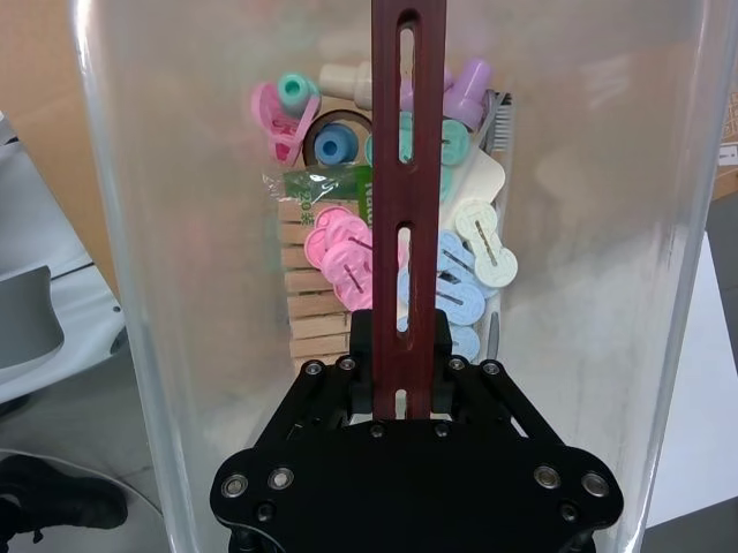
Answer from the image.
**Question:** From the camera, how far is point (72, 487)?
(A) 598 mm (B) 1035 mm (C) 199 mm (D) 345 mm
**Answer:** B

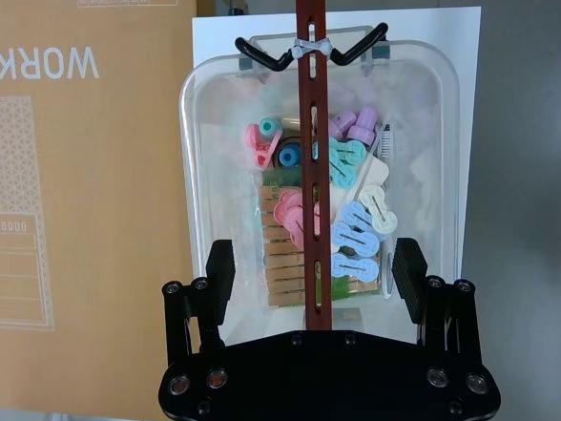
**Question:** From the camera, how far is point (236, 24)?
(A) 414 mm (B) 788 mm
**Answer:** A

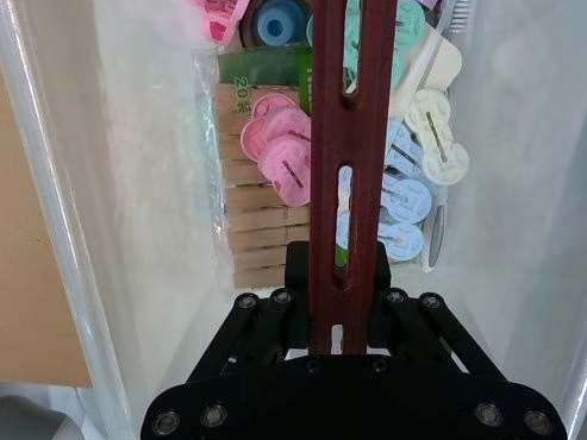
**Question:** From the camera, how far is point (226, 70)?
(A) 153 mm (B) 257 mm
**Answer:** B

